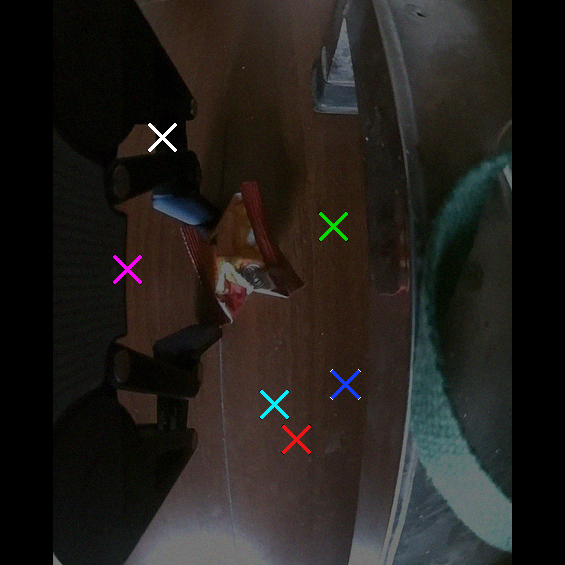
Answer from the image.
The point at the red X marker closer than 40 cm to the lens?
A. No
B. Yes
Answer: B. Yes
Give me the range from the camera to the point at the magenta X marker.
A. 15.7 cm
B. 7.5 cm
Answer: A. 15.7 cm
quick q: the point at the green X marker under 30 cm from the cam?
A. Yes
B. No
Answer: A. Yes
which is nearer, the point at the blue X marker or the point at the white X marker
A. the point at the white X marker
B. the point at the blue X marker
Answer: A. the point at the white X marker
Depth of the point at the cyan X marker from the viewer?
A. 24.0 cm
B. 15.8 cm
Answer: B. 15.8 cm
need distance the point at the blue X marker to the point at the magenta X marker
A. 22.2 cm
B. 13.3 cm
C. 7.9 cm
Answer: B. 13.3 cm
